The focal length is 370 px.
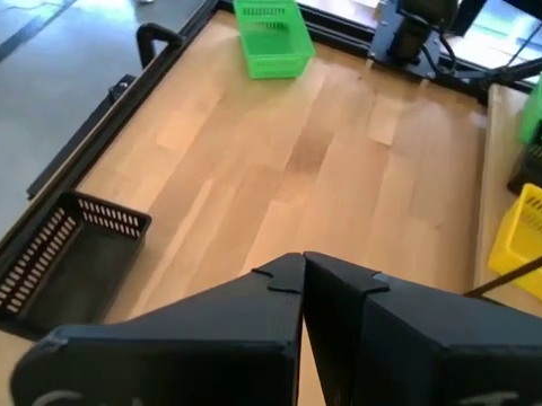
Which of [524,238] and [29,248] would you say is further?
[524,238]

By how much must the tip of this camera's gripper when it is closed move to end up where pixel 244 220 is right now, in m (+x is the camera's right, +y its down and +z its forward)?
(-0.045, 0.004, 0.383)

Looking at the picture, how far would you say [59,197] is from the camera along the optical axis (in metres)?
0.420

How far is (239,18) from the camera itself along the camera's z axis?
26.59 inches

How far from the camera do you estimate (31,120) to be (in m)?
1.664

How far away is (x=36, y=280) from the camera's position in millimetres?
404

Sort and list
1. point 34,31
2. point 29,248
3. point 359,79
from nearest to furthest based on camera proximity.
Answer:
point 29,248 < point 359,79 < point 34,31

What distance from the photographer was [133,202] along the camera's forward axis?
0.485 meters

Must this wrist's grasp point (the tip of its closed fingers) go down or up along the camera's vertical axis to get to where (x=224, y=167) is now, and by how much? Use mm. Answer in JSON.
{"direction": "up", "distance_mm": 72}

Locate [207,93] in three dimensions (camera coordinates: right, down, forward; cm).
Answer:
(-10.6, -18.3, 60.8)

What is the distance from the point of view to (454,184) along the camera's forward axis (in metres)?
0.574

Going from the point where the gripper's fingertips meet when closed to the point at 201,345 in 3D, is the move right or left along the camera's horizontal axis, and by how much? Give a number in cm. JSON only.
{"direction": "left", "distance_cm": 1.6}

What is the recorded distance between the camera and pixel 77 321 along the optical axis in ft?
1.301

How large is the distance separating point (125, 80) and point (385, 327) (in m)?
1.224

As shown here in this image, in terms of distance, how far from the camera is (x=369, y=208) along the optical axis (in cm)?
52.9

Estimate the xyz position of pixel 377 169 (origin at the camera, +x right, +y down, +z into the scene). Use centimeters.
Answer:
(16.6, -5.2, 57.0)

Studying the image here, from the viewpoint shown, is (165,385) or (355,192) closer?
(165,385)

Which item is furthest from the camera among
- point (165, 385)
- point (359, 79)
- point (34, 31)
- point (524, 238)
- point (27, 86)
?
point (34, 31)

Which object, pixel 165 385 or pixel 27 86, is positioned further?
pixel 27 86

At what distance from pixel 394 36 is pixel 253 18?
26.6 cm

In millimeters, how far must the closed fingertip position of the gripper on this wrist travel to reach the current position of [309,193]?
423

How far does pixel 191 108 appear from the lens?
1.919 feet

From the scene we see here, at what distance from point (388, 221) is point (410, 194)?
66mm

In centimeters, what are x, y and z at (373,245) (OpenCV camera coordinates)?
(13.9, 5.8, 49.8)

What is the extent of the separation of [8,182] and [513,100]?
170.9cm

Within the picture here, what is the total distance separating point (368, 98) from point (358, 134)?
9.5 cm
